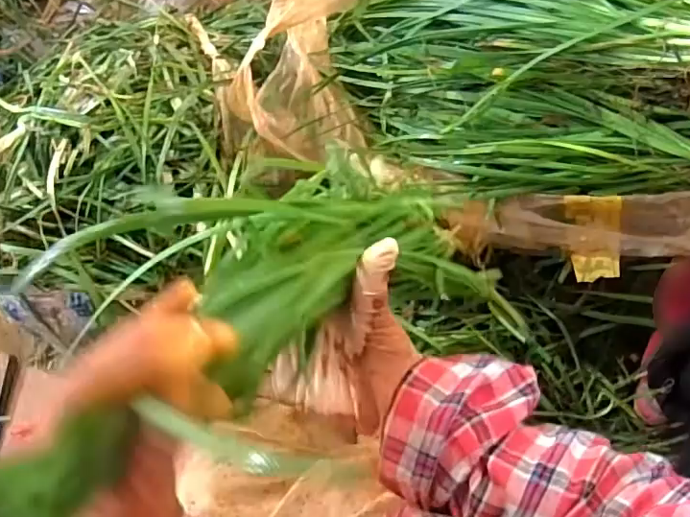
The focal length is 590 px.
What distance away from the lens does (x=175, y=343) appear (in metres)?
0.205

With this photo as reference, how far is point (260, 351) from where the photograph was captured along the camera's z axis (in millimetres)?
261

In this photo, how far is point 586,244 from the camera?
0.553 meters

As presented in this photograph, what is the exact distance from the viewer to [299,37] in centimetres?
67.3

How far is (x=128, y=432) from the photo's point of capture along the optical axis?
19.8 cm

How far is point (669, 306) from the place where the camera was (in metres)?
0.673

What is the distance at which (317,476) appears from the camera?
458mm
